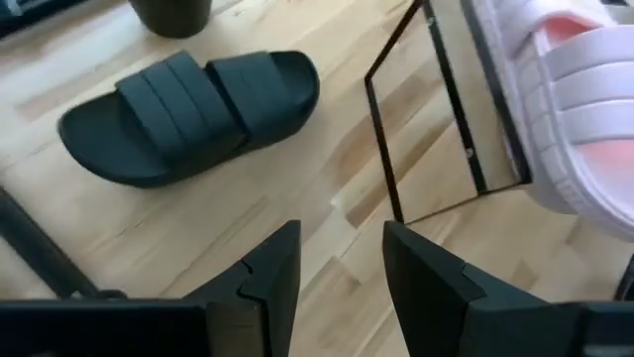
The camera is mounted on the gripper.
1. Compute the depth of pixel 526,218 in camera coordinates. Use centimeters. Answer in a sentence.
Pixel 526,218 appears at a camera distance of 45.1 cm.
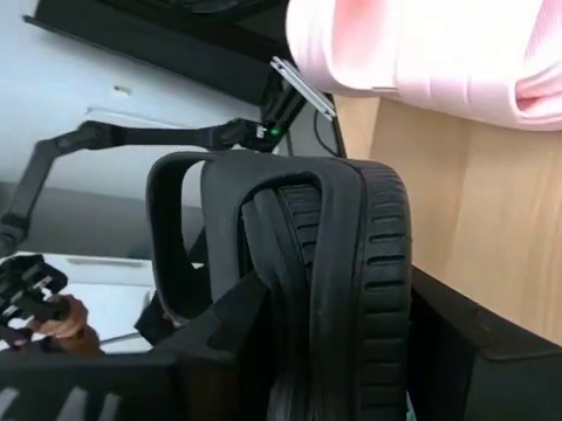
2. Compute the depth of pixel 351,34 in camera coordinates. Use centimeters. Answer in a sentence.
Pixel 351,34 appears at a camera distance of 24.2 cm.
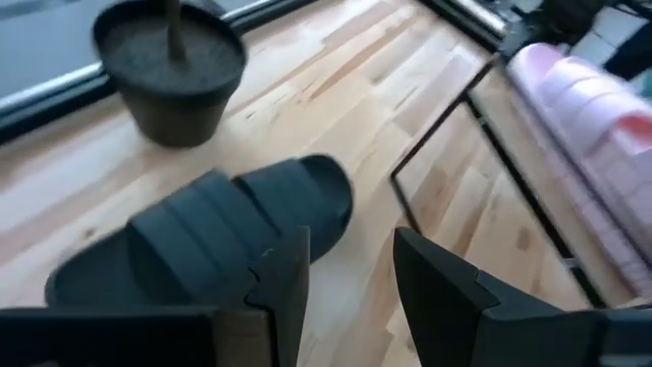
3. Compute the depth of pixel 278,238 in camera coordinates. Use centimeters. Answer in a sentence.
Pixel 278,238 appears at a camera distance of 24.1 cm.
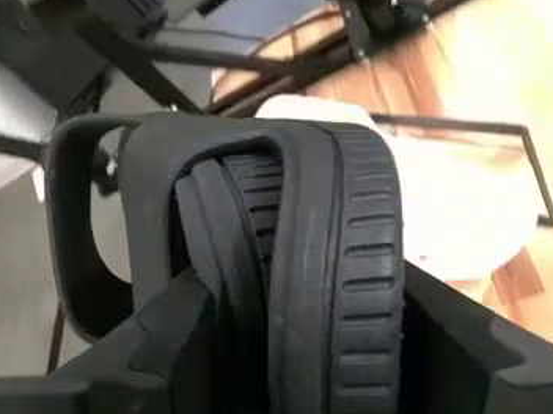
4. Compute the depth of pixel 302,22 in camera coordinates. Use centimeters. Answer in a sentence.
Pixel 302,22 appears at a camera distance of 95.7 cm.
